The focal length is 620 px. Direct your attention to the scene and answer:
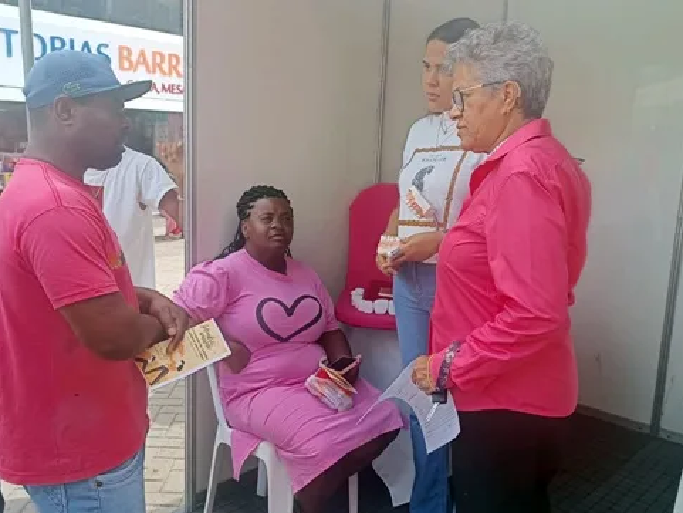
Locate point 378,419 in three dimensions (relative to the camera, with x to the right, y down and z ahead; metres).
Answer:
(0.13, 0.57, 2.14)

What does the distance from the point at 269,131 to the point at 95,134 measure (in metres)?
1.41

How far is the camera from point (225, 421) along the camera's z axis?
2215 mm

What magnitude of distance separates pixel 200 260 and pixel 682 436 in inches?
96.8

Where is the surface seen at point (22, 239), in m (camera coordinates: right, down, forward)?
(-0.55, -0.03, 1.06)

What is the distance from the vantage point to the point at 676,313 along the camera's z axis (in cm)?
300

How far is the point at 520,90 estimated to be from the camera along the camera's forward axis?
1.33 meters

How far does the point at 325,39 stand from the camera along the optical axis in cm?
280

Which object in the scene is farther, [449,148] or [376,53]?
[376,53]

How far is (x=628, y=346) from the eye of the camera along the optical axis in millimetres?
3151

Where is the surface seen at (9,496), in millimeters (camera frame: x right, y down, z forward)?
(-1142, 825, 2098)

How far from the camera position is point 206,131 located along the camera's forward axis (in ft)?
7.51

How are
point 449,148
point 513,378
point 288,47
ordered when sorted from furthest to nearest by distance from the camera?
point 288,47 → point 449,148 → point 513,378

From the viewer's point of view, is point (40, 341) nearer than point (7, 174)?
Yes

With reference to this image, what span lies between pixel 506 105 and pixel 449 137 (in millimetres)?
747

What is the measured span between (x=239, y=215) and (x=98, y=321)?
134 centimetres

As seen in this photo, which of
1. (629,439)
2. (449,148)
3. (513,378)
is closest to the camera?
(513,378)

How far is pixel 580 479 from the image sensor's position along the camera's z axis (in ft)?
8.97

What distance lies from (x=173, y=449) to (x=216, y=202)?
1015 millimetres

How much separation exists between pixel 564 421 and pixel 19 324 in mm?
1141

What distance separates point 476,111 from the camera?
53.5 inches

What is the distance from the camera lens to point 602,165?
3140mm

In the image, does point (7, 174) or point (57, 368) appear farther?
point (7, 174)
